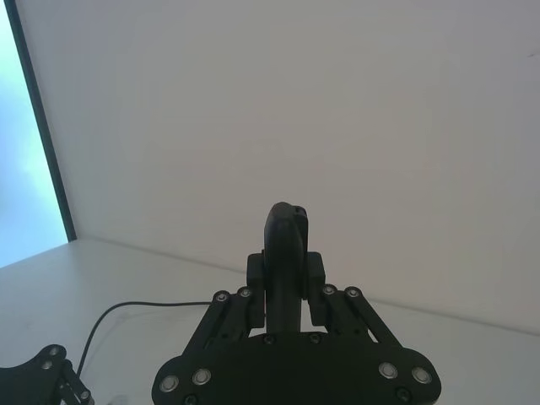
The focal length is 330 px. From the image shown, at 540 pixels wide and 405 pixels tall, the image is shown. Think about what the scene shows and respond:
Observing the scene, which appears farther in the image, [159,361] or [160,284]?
[160,284]

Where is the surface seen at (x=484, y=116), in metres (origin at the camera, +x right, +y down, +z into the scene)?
(0.252, -0.103, 0.389)

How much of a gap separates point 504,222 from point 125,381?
0.502 meters

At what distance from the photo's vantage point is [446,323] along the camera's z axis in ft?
1.482

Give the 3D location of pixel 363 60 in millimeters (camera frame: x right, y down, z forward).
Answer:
(121, -188, 436)

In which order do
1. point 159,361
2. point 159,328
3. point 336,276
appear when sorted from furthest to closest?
point 336,276
point 159,328
point 159,361

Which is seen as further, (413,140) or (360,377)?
(413,140)

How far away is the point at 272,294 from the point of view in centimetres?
15.9

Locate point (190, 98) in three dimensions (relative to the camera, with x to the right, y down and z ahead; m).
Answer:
(-0.144, -0.185, 0.586)

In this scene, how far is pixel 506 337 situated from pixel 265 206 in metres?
0.384

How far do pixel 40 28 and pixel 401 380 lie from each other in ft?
3.082

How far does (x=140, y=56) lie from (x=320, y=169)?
0.405 metres

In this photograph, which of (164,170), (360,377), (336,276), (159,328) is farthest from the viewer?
(164,170)

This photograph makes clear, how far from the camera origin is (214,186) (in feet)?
2.002

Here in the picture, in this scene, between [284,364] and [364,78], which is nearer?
[284,364]

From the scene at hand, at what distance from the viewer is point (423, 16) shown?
39.6 cm

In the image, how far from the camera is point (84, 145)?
776 millimetres

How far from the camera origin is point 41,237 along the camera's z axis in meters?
0.925

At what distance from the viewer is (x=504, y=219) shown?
16.26 inches

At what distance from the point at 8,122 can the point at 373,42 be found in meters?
0.871

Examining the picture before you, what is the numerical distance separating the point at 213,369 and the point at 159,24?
0.622m

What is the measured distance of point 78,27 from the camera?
0.669 m

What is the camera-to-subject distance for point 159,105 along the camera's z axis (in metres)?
0.624
